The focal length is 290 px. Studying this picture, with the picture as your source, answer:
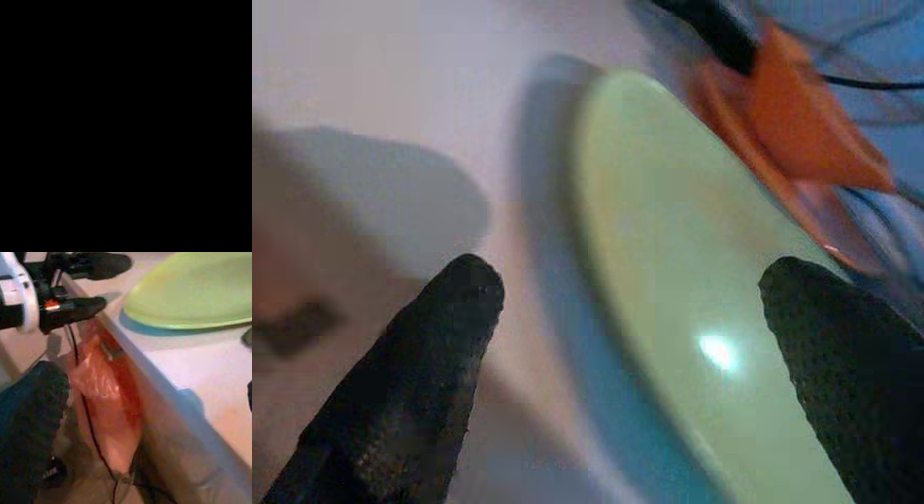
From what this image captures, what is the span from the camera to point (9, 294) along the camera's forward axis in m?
0.26

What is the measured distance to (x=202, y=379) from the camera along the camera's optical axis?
0.699 feet

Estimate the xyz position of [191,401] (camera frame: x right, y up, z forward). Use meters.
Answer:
(0.045, -0.016, 0.201)

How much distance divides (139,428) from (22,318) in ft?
1.21

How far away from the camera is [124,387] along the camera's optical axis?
1.664 feet

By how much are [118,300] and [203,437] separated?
9.81 inches

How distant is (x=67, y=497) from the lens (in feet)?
3.26

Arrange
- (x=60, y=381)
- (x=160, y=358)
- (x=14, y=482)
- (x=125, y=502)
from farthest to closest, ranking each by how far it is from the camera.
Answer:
(x=125, y=502), (x=160, y=358), (x=60, y=381), (x=14, y=482)

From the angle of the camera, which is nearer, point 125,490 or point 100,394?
point 100,394

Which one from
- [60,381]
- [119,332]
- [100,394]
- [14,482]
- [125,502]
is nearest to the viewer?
[14,482]

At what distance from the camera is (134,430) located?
0.57m

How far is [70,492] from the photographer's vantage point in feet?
3.29

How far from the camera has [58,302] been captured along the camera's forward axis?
0.945ft

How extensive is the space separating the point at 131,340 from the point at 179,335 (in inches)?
1.93

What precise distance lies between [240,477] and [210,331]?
13.5cm

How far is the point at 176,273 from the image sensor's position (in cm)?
36.1

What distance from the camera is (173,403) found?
213 mm

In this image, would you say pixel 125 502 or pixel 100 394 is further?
pixel 125 502

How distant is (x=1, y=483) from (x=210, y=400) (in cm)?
15.5

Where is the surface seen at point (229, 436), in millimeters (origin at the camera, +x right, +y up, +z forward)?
(60, -34, 170)

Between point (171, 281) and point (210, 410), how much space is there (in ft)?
0.70

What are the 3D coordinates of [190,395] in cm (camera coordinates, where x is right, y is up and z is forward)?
(4.5, -1.2, 20.5)

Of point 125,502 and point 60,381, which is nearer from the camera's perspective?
point 60,381
